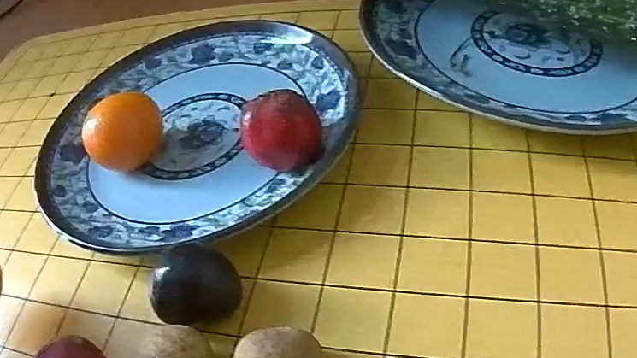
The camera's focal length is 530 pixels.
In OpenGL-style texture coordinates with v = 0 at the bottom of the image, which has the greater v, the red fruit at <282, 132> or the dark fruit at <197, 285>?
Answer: the red fruit
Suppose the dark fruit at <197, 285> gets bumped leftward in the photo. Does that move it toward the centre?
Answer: no
